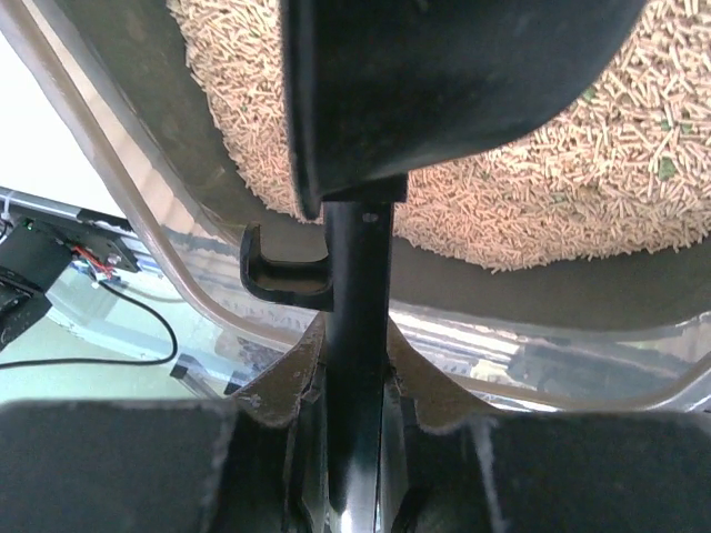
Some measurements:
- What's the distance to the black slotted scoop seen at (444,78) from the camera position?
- 2.2 inches
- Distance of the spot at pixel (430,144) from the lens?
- 2.5 inches
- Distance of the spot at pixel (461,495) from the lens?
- 1.6 inches
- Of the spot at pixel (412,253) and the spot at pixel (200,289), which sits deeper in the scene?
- the spot at pixel (412,253)
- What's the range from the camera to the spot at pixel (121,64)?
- 6.7 inches
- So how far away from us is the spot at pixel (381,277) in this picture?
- 3.4 inches
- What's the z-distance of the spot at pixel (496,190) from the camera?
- 8.1 inches
